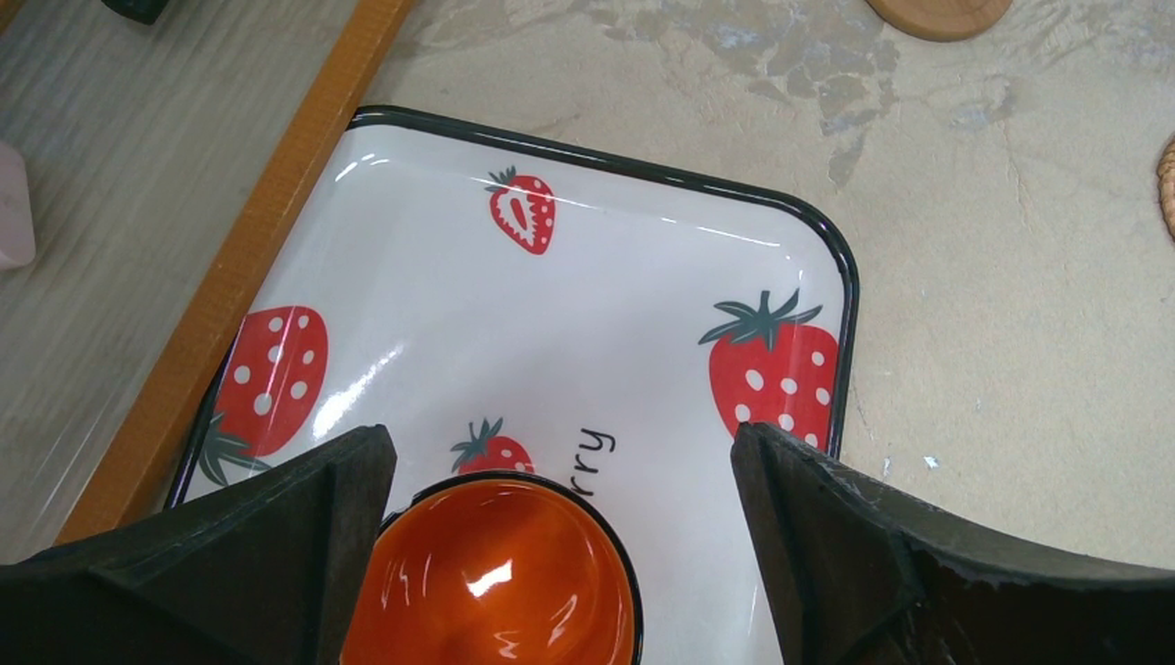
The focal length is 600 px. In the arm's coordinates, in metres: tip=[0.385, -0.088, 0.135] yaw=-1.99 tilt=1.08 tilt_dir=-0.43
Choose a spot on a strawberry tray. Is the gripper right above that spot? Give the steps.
Strawberry tray: pixel (541, 301)
Spot straight below the gripper: (568, 461)
Gap right in the picture ~ -0.013 m
Gap up in the picture ~ 0.072 m
Picture right, in the arm's axes = (cos(yaw), sin(yaw)) = (cos(-1.99), sin(-1.99)) = (-0.407, -0.913)
Picture up, in the arm's axes = (-sin(yaw), cos(yaw)) = (0.913, -0.407)
Move = gap right * picture right + gap up * picture up = -0.013 * (-0.407, -0.913) + 0.072 * (0.913, -0.407) = (0.071, -0.017) m
New position = tip + move = (0.385, -0.088) + (0.071, -0.017) = (0.456, -0.105) m
Length of the move = sqrt(0.071**2 + (-0.017)**2) = 0.073 m
Lined up (within 0.02 m)? 0.073 >= 0.02, so no
